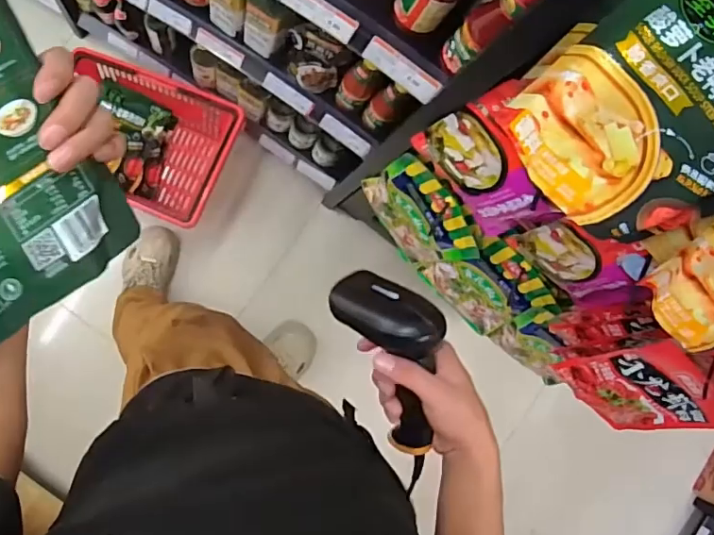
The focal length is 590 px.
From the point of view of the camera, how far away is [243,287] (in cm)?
132.5

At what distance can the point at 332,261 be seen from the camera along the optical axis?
1.379 metres

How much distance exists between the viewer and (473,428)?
47.2 cm

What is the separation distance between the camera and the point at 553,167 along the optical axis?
0.443 m

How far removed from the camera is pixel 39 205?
292mm

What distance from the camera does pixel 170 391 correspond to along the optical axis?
0.525 metres

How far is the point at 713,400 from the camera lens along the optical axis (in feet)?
1.924

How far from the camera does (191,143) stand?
126.7cm

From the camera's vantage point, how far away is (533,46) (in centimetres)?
44.9
